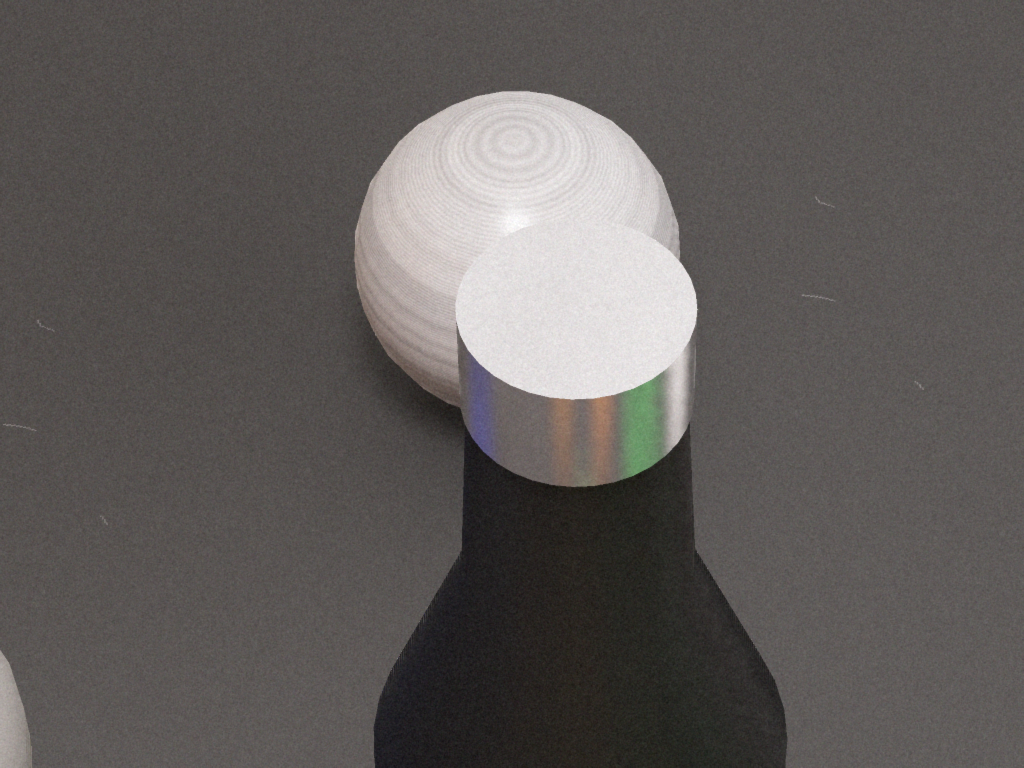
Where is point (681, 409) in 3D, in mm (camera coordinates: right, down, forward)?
(21, 3, 423)

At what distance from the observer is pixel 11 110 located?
0.771 meters

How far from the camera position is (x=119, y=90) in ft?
2.540

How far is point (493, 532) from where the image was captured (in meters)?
0.438

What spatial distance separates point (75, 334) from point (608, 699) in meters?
0.297

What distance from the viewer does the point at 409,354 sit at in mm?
679

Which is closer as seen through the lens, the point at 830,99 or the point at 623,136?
the point at 623,136

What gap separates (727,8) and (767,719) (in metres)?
0.335

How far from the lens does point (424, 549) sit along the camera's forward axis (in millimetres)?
687

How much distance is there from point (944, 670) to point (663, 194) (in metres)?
0.111

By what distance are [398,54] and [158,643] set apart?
172 mm

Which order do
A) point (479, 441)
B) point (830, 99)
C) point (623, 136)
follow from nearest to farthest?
point (479, 441)
point (623, 136)
point (830, 99)

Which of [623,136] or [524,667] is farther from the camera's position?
[623,136]

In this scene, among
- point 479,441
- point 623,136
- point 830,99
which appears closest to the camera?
point 479,441

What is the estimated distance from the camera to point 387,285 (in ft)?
2.209

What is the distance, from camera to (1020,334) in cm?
72.1

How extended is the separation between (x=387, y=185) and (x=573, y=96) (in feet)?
0.339

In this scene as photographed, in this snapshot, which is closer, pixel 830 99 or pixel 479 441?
pixel 479 441

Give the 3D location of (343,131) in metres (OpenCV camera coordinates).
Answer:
(-0.038, -0.057, 0.764)

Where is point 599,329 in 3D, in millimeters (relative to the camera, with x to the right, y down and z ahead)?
(11, -7, 417)

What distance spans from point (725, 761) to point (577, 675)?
0.031m

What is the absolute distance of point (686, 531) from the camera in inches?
17.54

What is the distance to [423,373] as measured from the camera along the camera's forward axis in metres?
0.681
